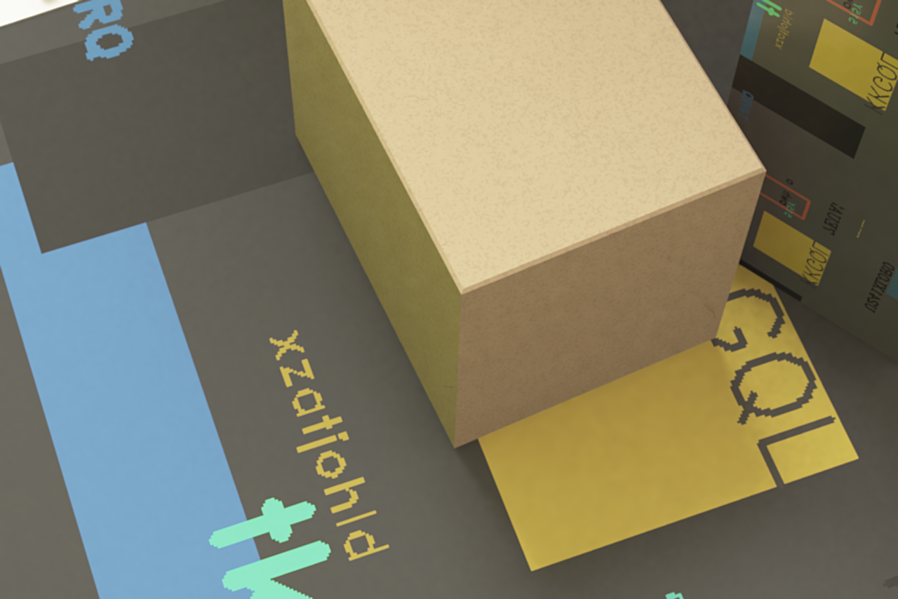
(1) Find the distance between the point at x=601, y=381 and the camera.
Solution: 50.1 cm
(2) Find the distance between the point at x=48, y=524 and the camera.
Solution: 48.6 cm
(3) Find the distance between the box at x=524, y=188 and the camera.
Solution: 43.4 cm
(4) Find the distance between the point at x=47, y=378 and the camera.
Solution: 50.4 cm
